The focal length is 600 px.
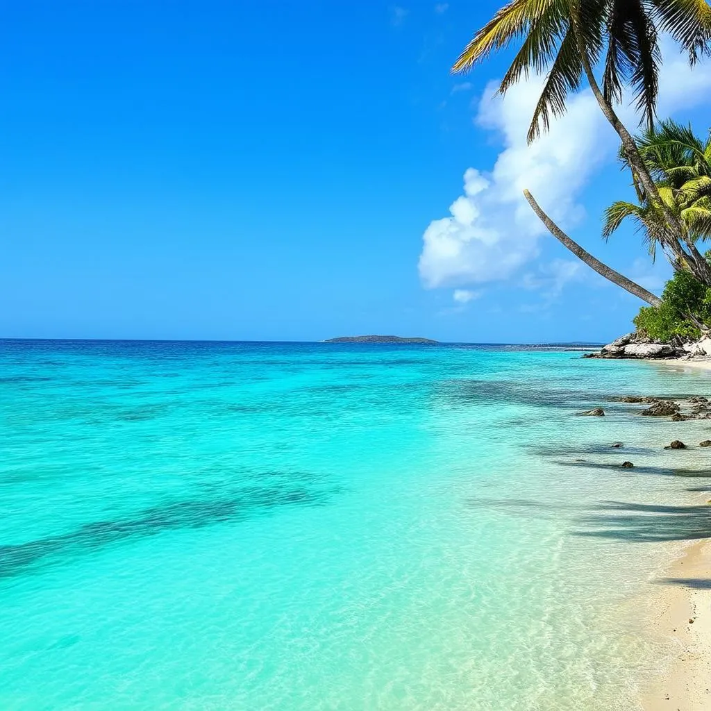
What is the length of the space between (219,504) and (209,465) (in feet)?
9.24

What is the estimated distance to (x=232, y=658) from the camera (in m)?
4.08

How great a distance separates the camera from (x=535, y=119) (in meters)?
9.99

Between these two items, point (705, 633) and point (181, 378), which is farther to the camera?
point (181, 378)

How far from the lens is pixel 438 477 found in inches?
372

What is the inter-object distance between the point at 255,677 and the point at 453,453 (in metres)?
8.05

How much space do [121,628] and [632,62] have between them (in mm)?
11071

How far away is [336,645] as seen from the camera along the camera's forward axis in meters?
4.23

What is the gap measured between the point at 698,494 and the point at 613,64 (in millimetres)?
7100

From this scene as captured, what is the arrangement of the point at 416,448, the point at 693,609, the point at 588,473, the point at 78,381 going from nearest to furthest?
the point at 693,609
the point at 588,473
the point at 416,448
the point at 78,381

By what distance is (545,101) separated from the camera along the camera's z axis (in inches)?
392

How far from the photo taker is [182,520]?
741 cm

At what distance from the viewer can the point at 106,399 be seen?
22172mm

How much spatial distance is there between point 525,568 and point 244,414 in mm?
13610

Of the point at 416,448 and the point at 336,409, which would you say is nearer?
the point at 416,448

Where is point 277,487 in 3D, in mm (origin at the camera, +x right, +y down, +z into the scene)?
(-1194, 2011, 9141)

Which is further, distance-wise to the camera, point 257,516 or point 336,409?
point 336,409

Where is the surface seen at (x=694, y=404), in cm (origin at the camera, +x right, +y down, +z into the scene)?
(1015, 146, 1789)

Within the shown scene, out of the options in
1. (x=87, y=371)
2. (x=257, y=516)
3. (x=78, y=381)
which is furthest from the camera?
(x=87, y=371)

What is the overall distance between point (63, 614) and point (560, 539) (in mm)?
4748

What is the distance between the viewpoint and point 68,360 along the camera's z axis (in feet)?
174

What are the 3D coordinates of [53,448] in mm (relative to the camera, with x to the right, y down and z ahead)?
(-6294, 1934, 12477)

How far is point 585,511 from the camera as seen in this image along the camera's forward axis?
7301 millimetres
